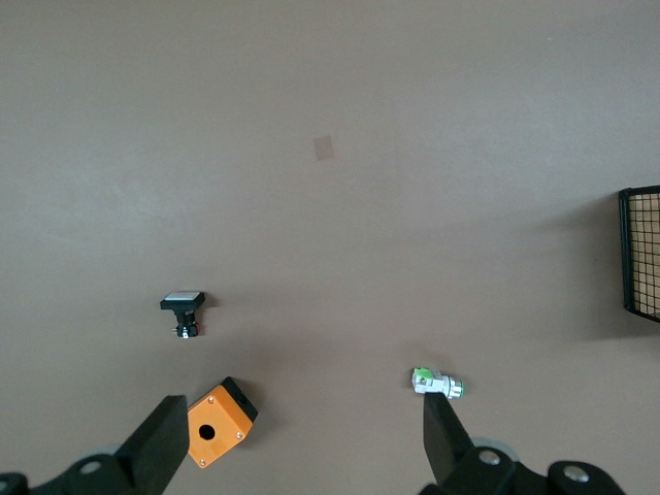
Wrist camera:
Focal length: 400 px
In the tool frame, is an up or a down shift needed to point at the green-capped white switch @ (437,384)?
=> Down.
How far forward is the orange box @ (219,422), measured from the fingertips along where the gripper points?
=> 327 mm.
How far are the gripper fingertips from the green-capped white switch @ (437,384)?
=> 392 mm.
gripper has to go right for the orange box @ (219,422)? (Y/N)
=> N.
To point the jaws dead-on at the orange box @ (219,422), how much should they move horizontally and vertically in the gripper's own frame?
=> 136 mm left / 184 mm down.
